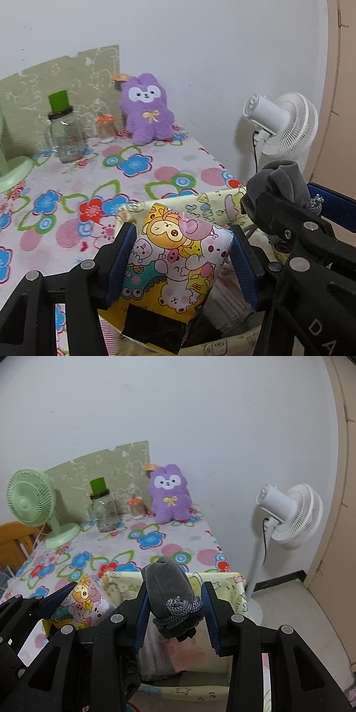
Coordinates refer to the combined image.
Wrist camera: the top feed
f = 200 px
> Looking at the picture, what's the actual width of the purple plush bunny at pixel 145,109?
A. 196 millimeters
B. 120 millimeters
B
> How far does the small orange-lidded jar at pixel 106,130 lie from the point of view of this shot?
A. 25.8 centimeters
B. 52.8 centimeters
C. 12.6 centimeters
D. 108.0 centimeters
B
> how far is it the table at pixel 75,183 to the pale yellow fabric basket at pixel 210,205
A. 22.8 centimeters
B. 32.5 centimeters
B
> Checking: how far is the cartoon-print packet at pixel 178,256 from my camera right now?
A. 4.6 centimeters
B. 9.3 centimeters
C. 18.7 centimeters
B
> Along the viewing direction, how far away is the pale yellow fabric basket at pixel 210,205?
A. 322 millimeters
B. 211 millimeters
B
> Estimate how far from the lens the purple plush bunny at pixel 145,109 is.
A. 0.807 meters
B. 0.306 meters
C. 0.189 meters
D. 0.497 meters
D
